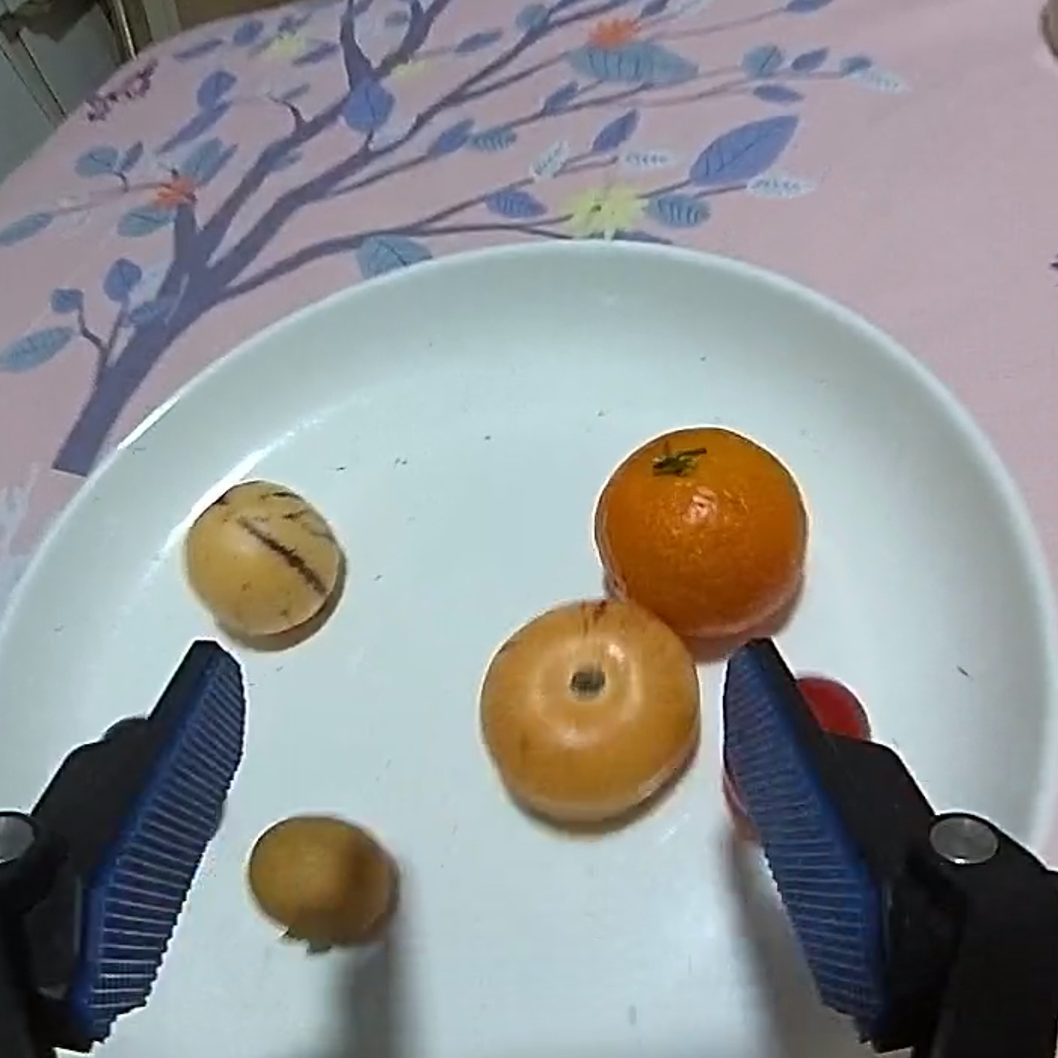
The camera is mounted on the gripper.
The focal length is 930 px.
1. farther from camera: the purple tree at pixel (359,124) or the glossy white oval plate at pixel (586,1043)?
The purple tree
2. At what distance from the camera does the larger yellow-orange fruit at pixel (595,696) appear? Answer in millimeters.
172 mm
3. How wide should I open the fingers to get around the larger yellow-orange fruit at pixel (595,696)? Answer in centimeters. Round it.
4 cm
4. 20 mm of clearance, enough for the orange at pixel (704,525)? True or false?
False
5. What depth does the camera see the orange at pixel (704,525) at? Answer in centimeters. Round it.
18 cm
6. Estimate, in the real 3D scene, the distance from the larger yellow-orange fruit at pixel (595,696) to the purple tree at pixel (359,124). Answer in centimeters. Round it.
34 cm
